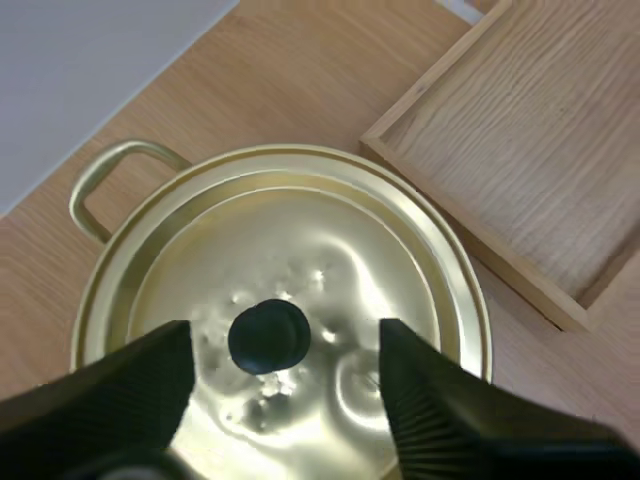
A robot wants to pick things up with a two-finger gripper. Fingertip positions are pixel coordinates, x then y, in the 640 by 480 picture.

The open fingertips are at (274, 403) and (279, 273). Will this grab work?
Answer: Yes

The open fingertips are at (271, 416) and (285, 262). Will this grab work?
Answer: Yes

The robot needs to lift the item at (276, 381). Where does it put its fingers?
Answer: [[268, 276], [275, 399]]

